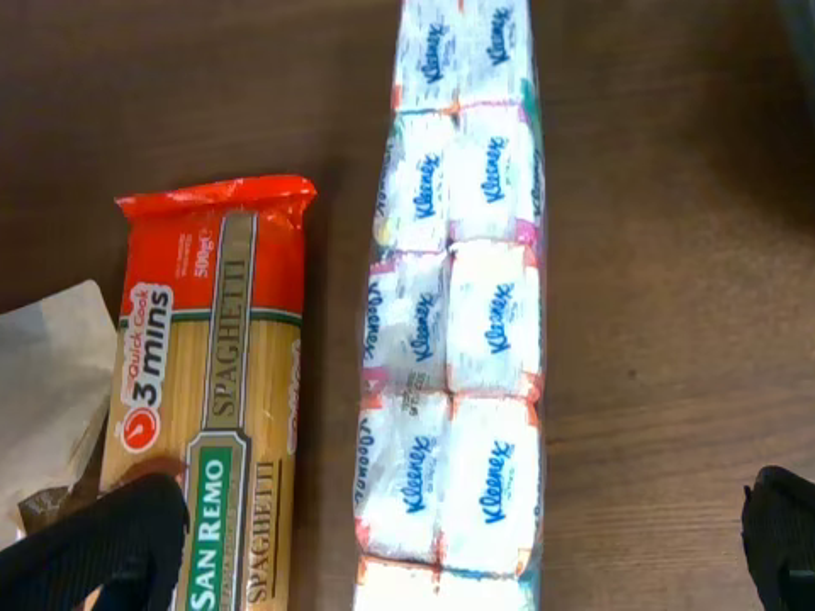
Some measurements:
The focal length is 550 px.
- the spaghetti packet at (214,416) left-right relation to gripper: left
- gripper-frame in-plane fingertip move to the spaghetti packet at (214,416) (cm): 11 left, 7 down
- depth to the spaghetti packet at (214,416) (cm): 23
